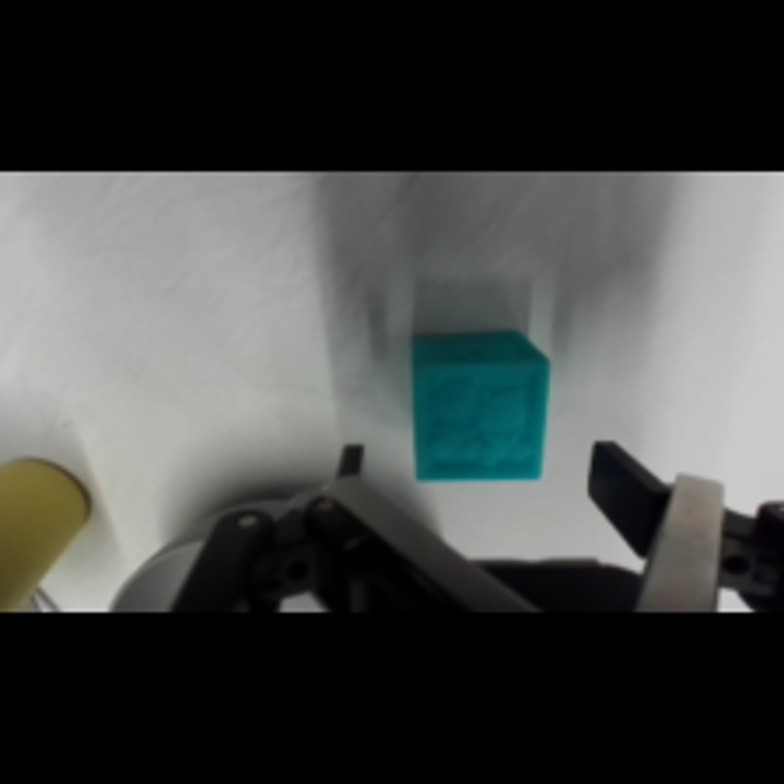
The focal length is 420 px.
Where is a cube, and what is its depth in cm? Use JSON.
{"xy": [481, 400], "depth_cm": 17.1}
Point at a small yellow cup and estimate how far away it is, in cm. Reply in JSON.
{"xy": [43, 509], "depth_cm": 22.3}
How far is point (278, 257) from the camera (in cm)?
20.2
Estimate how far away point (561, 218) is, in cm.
19.3
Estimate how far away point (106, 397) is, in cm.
23.0
